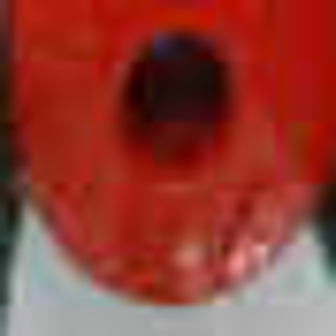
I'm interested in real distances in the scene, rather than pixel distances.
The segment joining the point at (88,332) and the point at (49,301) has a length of 3.4 cm.
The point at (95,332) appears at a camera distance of 37.1 cm.
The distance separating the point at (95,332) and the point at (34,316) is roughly 4.2 cm.
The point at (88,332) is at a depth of 37.0 cm.
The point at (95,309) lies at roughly 36.8 cm from the camera.
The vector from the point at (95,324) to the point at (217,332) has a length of 8.3 cm.
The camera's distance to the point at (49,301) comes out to 36.1 cm.
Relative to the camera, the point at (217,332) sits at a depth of 38.3 cm.
